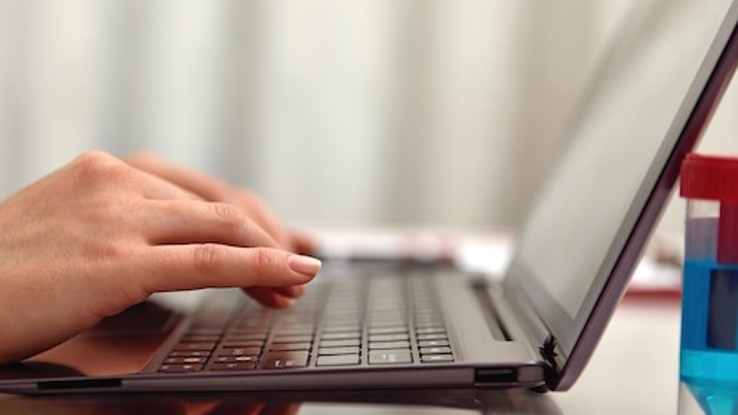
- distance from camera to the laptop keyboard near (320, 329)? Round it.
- 0.63 m
